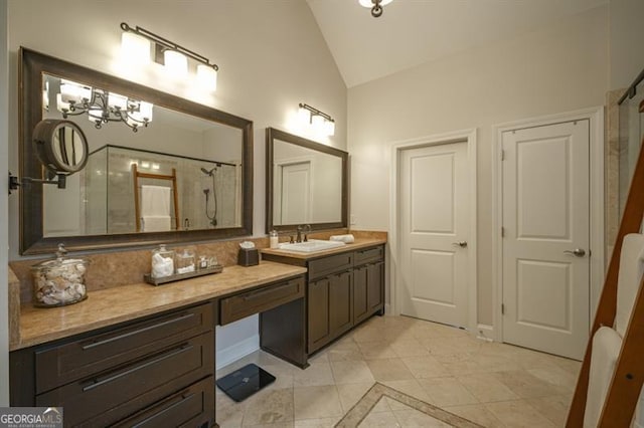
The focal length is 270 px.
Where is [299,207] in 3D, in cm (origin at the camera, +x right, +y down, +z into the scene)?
(-25, -7, 295)

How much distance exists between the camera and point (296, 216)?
2.91 m

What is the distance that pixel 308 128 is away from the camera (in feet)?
10.0

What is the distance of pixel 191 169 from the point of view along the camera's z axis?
6.61 feet

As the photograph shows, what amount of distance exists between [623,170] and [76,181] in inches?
148

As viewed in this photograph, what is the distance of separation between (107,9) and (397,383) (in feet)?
10.3

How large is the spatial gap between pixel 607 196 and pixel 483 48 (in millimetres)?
1793

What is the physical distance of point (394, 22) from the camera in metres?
2.88

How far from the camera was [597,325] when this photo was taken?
1421mm

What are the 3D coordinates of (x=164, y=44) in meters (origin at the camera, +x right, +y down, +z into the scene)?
(-1.05, -1.13, 1.80)

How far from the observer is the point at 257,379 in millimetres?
2062

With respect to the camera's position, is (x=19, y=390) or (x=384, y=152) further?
(x=384, y=152)

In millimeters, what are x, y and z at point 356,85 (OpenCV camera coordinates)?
(466, -1723, 3621)

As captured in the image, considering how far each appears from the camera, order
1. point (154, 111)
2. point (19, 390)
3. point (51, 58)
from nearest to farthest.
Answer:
1. point (19, 390)
2. point (51, 58)
3. point (154, 111)

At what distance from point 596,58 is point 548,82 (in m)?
0.32

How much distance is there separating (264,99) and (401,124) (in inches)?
66.6

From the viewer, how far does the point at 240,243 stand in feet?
7.58

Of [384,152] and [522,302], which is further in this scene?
[384,152]

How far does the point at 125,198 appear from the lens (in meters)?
1.68

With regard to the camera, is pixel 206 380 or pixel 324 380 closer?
pixel 206 380

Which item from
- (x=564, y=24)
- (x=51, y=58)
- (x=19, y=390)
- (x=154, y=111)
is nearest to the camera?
(x=19, y=390)

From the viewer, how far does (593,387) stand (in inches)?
49.2

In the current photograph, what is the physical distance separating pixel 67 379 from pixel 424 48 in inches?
150
